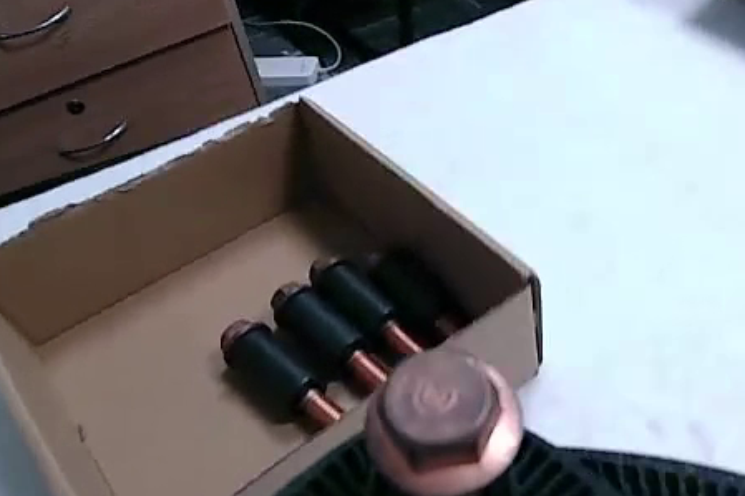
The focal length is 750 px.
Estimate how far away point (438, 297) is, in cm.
27.9
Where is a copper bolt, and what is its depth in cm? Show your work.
Position in the image: (443, 428)
Endpoints: (390, 480), (497, 373)
Span in pixels = sqrt((497 - 390)**2 + (480 - 373)**2) = 151 px
Physical span ~ 2.3 cm
Depth = focal length * physical span / span in pixels = 750 * 2.3 / 151 = 11.4 cm
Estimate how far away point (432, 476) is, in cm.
10.9
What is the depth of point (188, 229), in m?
0.309
